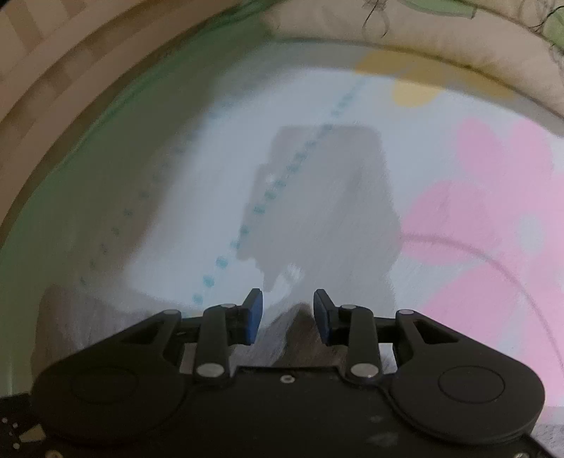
Q1. Is the spot at (66,163) more remote from the camera than the pillow near (423,39)? Reply YES or NO.
A1. YES

Q2. Quick one: depth of the spot at (63,230)? I need it in inches. Just the number.
A2. 12

Q3. In this picture, how far from the camera is the spot at (144,155)? I need it in inches. Just the number.
A3. 13

